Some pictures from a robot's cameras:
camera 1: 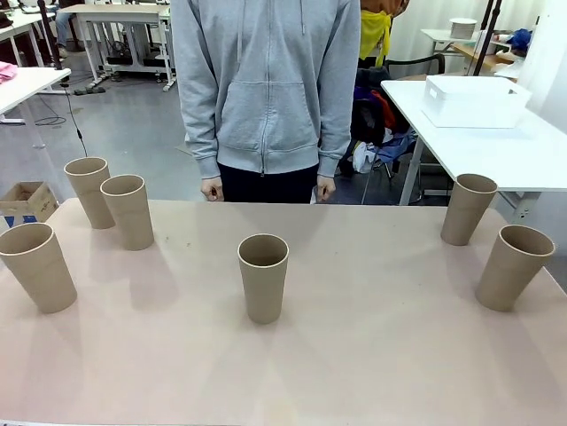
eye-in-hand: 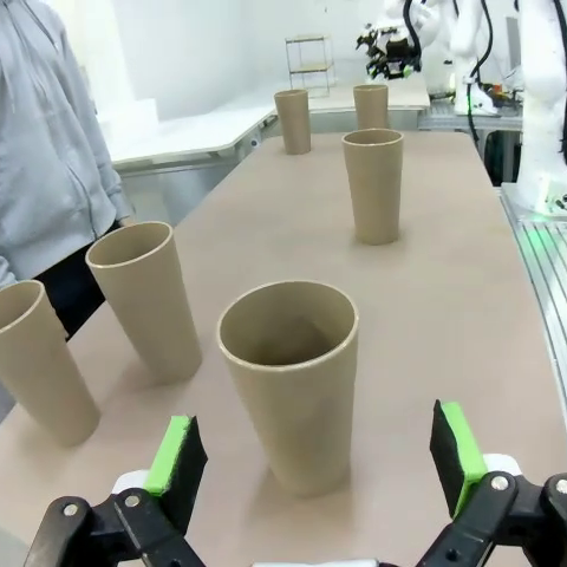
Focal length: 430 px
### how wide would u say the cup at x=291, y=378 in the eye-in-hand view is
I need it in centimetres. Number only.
7.5

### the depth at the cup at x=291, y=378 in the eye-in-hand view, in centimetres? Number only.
22.9

